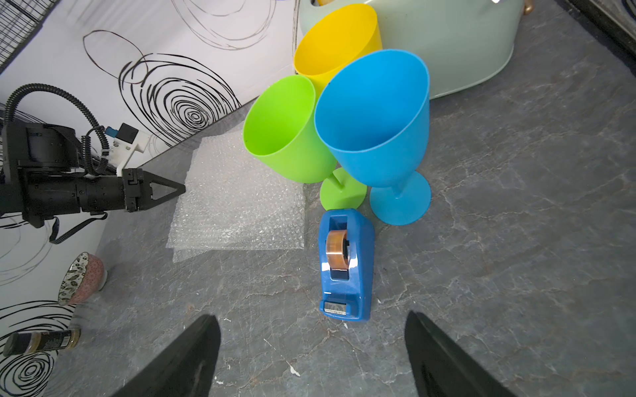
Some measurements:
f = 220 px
From the look of it, the surface at (460, 50) is 25 centimeters from the camera.
From the look of it, the surface at (102, 48) is 49 centimeters from the camera.
From the look of it, the surface at (206, 170) is 53 centimeters from the camera.
From the look of it, the surface at (388, 162) is 16 centimeters from the camera.
From the look of it, the surface at (539, 218) is 22 centimeters from the camera.
